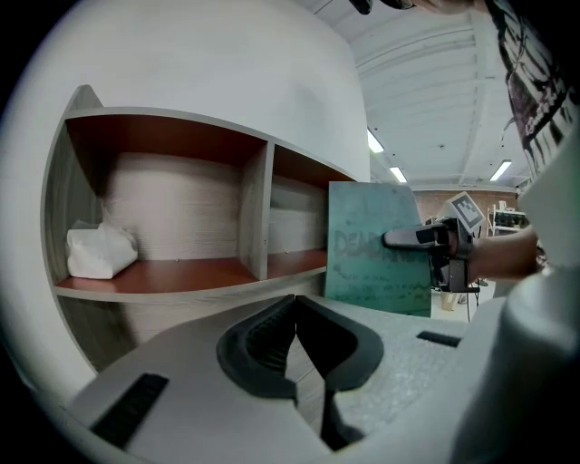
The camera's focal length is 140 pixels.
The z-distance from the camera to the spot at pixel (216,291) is 15 centimeters.
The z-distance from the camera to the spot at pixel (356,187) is 24 centimeters.
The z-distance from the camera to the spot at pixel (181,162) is 20 centimeters.
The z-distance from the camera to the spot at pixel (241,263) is 26 centimeters.
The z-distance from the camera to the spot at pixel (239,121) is 26 centimeters.
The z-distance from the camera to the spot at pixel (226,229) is 27 centimeters.
